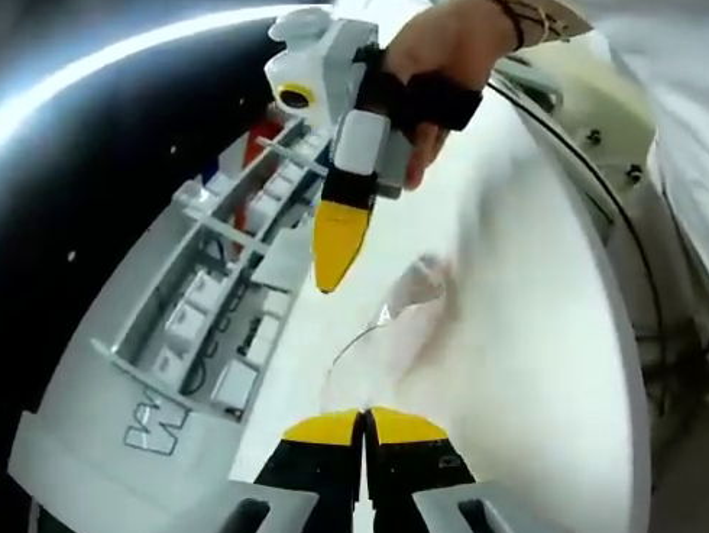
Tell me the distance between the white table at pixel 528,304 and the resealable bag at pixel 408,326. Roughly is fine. 0.1 m
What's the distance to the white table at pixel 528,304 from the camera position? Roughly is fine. 0.1 m
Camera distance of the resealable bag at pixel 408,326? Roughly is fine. 0.2 m
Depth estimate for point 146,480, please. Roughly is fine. 1.7 m
